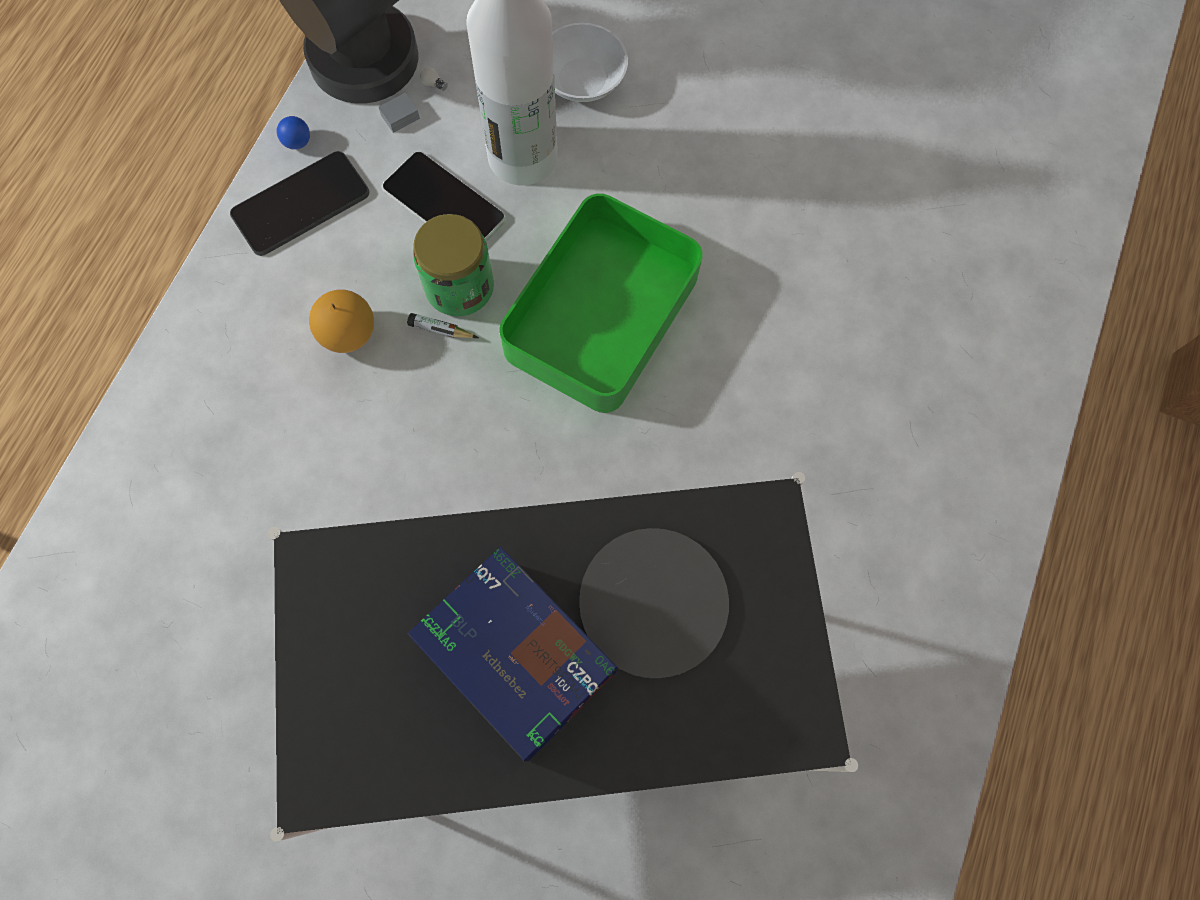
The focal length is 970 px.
Query: How far does the block at column 399, row 112 lie from the point of view of this shot? Report lengths in cm. No need to be exact. Return JSON.
Result: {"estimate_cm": 122}
Query: I'd like to know the distance between the bulb at column 432, row 79 and the ball at column 293, row 132. Report lengths in cm. No need to be exact. Return JSON.
Result: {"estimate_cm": 19}
Query: What's the depth to the ball at column 293, row 132? Report lengths in cm. No need to be exact. Return JSON.
Result: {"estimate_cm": 119}
Query: Distance from camera to the coaster at column 654, row 603: does it exceed 50 cm? Return JSON.
Result: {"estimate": true}
Query: What is the distance between the camera and the bulb at column 432, row 79? Report lengths in cm. No need to be exact. Return JSON.
Result: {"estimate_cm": 123}
